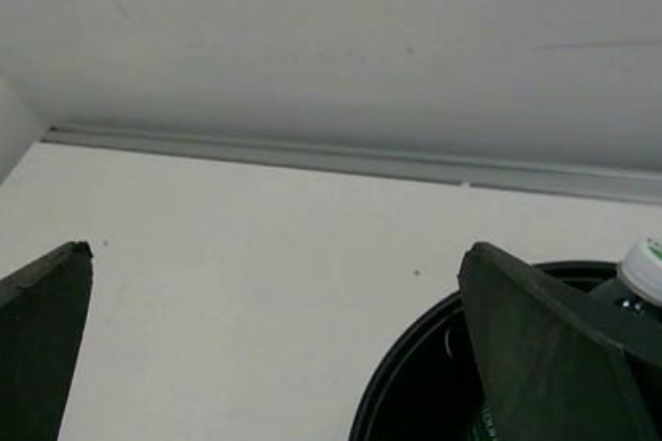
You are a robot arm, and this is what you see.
Operator: Does the bottle at 656,278 sit on the left-hand side of the gripper in this picture? Answer yes or no.
Robot: no
Operator: Tell me how much farther the gripper must advance to line up with the bottle at 656,278. In meters, please. Round it. Just the number.
Robot: 0.07
